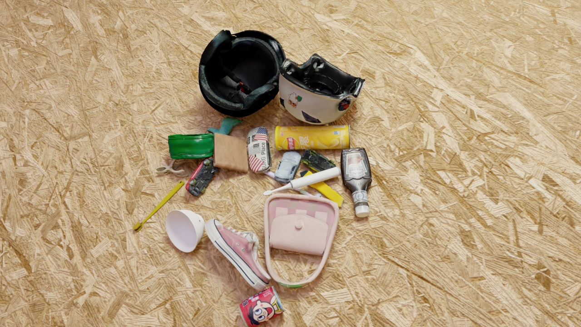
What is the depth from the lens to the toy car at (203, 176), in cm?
119.1
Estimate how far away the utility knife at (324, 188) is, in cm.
114.2
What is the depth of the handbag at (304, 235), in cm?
104.8
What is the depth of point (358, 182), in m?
1.101
